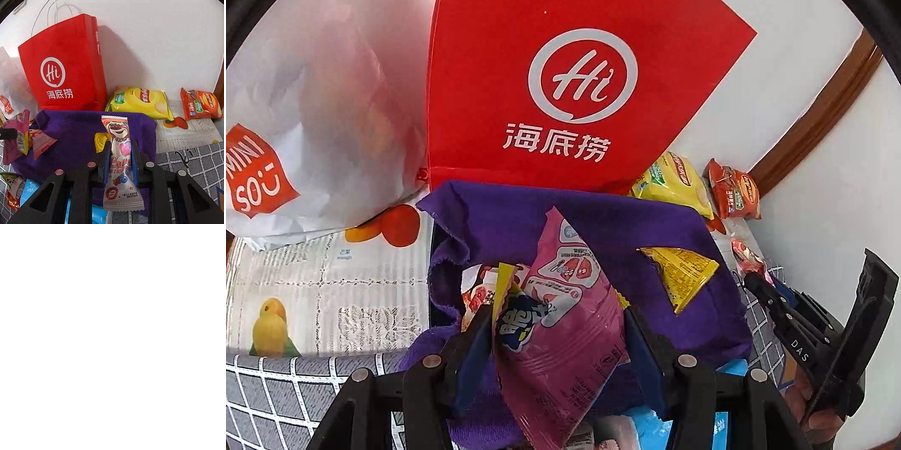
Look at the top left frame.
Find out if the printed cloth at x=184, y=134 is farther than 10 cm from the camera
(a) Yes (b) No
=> a
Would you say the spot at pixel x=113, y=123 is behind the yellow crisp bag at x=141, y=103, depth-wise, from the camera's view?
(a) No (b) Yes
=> a
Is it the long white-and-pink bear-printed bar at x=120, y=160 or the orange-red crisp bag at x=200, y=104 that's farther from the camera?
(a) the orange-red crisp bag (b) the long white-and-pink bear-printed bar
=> a
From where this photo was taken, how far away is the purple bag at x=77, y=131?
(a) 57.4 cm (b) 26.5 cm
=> b
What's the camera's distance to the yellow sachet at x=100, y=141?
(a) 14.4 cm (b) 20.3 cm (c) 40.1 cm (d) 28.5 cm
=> b
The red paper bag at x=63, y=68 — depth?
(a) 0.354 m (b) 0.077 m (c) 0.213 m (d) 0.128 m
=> c
